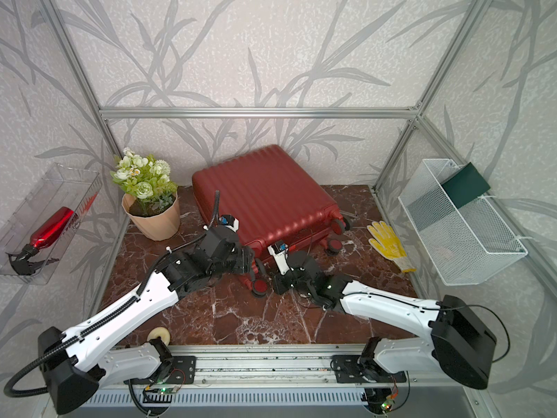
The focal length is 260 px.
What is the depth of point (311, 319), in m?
0.848
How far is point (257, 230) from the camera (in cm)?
78.3
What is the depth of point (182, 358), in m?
0.769
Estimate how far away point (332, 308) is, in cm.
59.9
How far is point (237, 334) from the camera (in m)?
0.817
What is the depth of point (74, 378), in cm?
37.9
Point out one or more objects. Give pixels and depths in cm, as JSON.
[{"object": "green white artificial flowers", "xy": [154, 190], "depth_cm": 86.2}, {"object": "beige slotted plastic scoop", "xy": [346, 203], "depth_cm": 117.8}]
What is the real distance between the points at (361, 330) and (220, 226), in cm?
61.6
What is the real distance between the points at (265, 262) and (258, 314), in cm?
18.3
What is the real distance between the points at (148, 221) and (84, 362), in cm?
55.9
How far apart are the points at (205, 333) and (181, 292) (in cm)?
41.1
